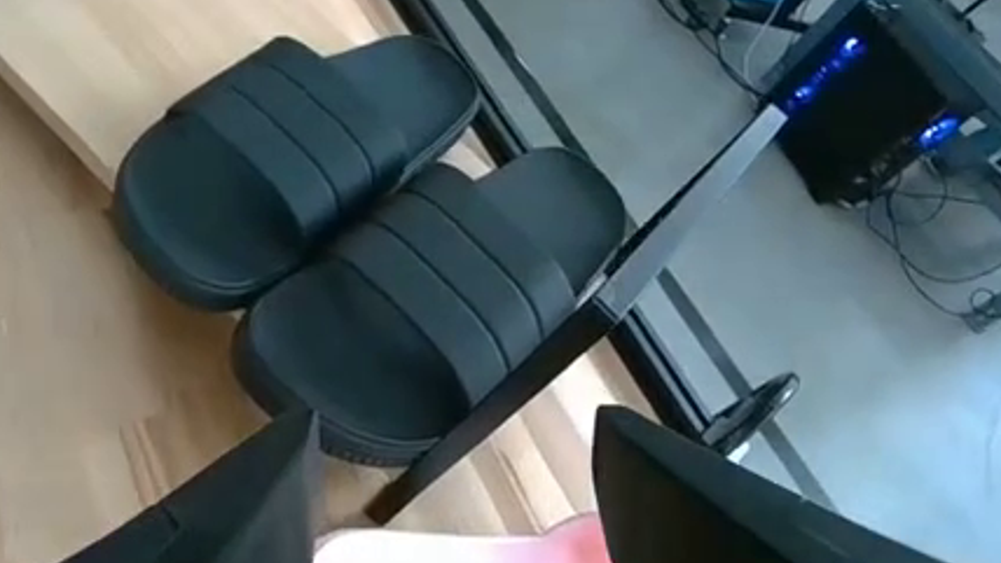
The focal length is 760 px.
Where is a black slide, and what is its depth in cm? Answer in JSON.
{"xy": [279, 150], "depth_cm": 32.7}
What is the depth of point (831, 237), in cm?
258.5
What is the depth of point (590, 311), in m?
0.23
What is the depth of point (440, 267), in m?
0.32
